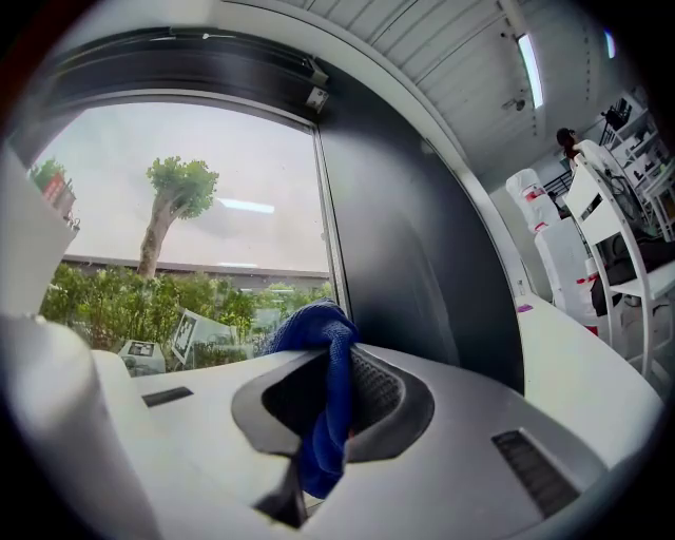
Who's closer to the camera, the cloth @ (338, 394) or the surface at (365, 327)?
cloth @ (338, 394)

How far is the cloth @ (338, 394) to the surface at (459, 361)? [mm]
81

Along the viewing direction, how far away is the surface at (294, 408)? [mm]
64

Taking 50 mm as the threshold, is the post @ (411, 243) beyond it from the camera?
Yep.

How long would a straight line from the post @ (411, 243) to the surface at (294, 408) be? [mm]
128

